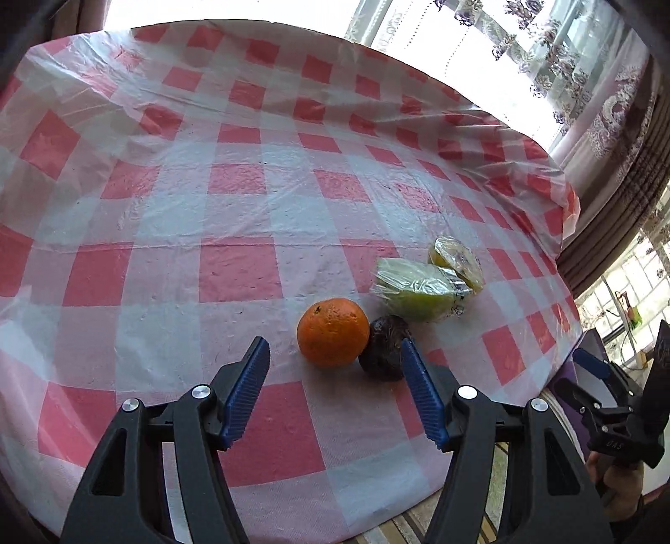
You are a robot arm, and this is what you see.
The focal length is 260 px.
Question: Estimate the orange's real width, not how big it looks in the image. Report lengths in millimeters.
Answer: 39

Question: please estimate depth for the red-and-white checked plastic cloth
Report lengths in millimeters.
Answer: 207

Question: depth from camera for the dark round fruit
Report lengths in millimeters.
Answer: 143

